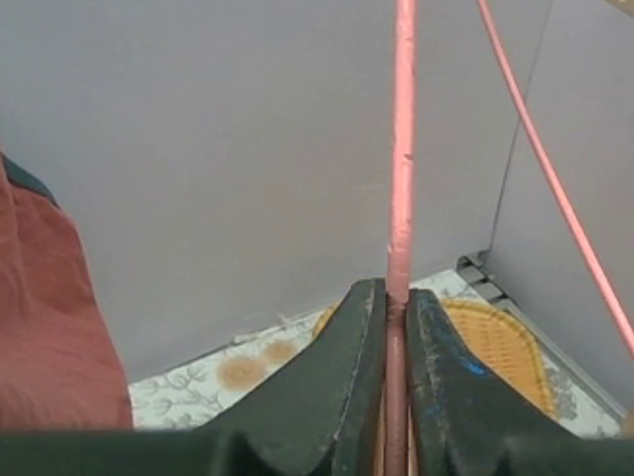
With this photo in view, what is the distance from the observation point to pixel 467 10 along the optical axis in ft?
2.04

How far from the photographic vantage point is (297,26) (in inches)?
21.84

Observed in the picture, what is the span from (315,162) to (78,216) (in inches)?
7.52

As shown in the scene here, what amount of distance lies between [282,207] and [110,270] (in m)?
0.15

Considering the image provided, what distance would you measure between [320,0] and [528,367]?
0.35 m

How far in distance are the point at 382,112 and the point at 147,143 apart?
0.20 metres

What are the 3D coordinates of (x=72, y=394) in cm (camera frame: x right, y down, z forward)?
(-12.2, 7.8, 39.8)

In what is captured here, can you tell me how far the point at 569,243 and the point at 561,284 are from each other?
0.04m

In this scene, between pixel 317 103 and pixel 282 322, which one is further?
pixel 282 322

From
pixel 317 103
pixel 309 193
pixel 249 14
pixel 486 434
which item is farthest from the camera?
pixel 309 193

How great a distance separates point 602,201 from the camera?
2.125 feet

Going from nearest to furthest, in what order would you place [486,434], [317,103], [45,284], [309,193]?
[486,434], [45,284], [317,103], [309,193]

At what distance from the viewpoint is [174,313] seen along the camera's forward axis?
641mm

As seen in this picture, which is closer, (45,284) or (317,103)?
(45,284)

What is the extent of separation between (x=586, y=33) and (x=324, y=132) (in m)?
0.24

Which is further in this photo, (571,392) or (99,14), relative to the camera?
(571,392)

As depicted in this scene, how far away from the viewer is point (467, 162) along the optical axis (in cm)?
72.4

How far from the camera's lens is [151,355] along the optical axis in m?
0.65

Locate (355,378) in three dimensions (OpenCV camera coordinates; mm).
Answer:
(5, 18, 97)

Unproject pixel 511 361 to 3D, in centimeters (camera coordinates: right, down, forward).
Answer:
(17.1, 10.8, 65.2)

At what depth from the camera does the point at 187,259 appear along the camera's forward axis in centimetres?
62.0

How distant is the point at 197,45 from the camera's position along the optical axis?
525 millimetres

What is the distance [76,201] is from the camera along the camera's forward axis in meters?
0.54
